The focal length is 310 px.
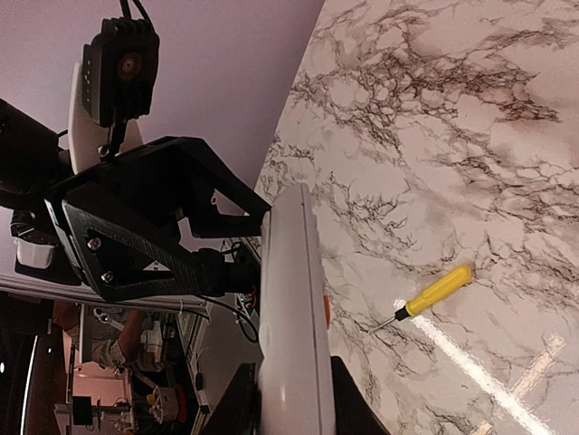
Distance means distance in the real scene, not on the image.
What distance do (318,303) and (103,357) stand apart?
1.285 m

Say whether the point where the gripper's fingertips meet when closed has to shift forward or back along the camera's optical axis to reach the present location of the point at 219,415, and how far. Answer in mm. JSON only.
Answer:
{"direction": "back", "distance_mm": 32}

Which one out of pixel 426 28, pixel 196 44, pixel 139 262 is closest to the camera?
pixel 139 262

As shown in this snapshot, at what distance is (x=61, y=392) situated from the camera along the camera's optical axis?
3.623 m

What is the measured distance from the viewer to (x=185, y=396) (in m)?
2.111

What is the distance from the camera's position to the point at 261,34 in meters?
0.637

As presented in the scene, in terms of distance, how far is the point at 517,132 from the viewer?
0.239 metres

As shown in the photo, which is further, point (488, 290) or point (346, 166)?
point (346, 166)

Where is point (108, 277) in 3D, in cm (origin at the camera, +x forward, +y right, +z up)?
(14.7, -9.3, -3.4)

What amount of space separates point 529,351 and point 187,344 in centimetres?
103.3

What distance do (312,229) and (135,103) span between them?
112 millimetres

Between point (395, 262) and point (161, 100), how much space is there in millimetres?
567

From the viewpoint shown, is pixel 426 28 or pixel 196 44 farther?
pixel 196 44

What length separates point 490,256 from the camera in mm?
251

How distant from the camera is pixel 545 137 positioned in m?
0.212

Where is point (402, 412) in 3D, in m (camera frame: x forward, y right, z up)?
(0.292, 0.138, -0.227)

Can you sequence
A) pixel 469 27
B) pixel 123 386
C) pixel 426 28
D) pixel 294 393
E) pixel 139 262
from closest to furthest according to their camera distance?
pixel 294 393
pixel 139 262
pixel 469 27
pixel 426 28
pixel 123 386

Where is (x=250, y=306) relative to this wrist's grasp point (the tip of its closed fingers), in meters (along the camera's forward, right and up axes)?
(0.516, -0.067, -0.133)

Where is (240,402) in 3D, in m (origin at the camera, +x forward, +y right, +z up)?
(0.067, -0.010, -0.046)

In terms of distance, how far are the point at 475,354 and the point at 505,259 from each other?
9.6 cm

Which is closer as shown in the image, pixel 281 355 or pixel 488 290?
pixel 281 355

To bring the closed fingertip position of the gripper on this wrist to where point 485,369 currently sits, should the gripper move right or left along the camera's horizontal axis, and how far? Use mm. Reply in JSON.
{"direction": "right", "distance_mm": 191}

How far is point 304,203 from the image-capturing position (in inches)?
5.25

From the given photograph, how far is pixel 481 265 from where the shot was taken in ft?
0.846

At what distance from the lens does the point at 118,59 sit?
123 mm

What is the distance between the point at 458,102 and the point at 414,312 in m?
0.239

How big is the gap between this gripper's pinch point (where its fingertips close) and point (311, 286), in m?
0.030
